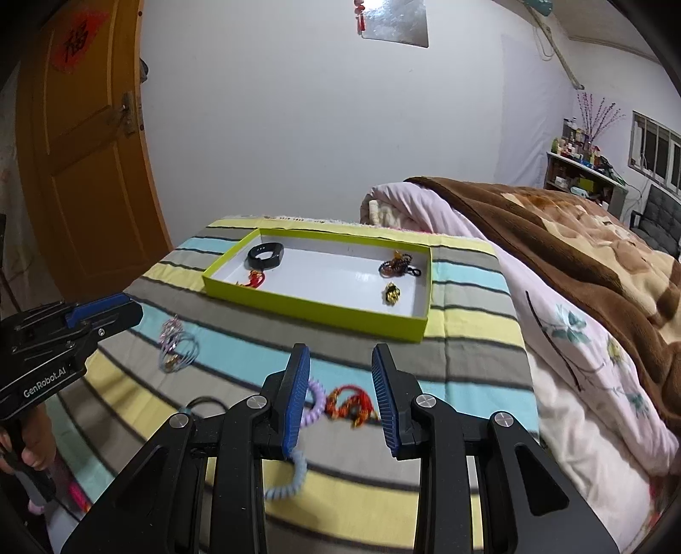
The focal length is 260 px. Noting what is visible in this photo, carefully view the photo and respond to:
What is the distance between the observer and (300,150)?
1.182 metres

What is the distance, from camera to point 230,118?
99.2cm

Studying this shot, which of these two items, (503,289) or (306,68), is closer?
(503,289)

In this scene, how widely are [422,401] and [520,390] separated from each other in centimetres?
19.6

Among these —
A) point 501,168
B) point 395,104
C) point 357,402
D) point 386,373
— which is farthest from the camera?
point 501,168

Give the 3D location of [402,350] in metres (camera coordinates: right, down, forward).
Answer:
(0.062, 0.063, 0.248)

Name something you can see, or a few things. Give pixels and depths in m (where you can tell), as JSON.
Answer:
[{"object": "brown blanket", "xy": [574, 239]}, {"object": "lime-green tray", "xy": [315, 313], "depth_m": 0.273}, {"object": "red-orange knot", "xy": [350, 403], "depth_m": 0.202}, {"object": "orange door", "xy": [85, 149]}, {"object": "purple coil ring", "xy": [313, 405]}, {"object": "pale blue coil", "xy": [289, 482], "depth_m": 0.150}]

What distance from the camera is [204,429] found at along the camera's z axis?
0.067 meters

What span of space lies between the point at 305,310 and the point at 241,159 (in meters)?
1.172

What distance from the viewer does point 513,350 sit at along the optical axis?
0.230 meters

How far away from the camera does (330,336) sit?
26.7cm

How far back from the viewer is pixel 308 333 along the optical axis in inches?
10.70

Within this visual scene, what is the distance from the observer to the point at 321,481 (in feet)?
0.497

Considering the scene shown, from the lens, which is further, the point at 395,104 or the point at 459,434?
the point at 395,104

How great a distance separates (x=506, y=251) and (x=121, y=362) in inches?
28.40

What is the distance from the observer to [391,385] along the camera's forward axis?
0.291ft

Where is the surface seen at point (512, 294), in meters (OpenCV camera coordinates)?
(0.301, 0.014, 0.382)

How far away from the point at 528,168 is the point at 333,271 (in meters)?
2.098
